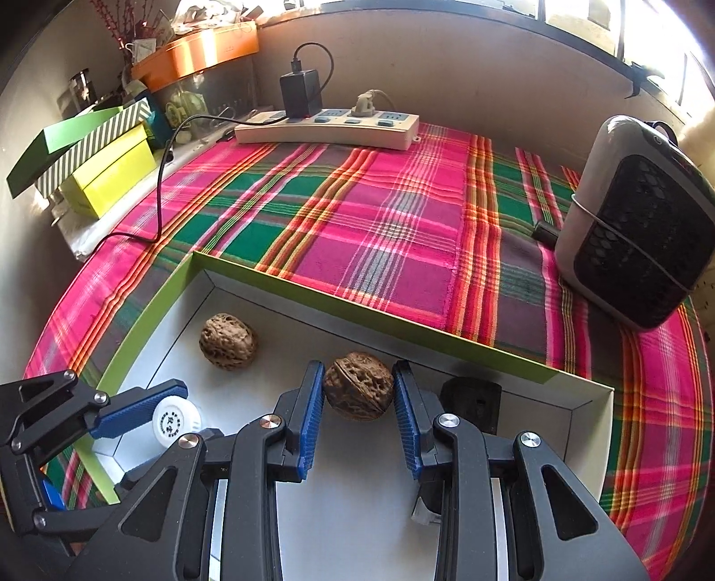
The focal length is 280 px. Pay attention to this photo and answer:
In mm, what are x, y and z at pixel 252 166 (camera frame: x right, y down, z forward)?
(-121, -157, 280)

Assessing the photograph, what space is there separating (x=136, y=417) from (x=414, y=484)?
0.14m

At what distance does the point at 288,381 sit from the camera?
132 mm

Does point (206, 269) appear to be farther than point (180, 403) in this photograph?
Yes

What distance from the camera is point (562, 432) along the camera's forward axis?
10.2cm

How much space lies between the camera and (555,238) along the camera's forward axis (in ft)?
0.58

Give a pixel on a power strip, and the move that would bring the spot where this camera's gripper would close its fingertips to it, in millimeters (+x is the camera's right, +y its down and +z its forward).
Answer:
(328, 127), offset (-33, -241, 151)

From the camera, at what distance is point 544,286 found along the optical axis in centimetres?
15.8

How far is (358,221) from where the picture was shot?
20.1 centimetres

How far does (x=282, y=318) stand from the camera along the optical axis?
0.15 metres

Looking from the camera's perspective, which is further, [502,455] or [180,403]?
[180,403]

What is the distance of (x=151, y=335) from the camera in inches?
5.02

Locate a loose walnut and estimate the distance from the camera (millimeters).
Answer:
[228,340], 119 millimeters

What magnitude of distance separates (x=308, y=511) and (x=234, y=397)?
0.224 ft

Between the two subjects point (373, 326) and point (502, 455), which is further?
point (373, 326)

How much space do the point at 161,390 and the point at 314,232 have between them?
146 mm

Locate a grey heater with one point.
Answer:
(639, 223)

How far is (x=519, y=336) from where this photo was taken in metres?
0.14

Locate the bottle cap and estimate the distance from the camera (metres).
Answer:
[175, 423], 0.100 metres

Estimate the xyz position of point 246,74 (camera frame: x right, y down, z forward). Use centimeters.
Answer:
(-22.0, -45.3, 38.1)

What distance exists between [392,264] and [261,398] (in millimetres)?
112
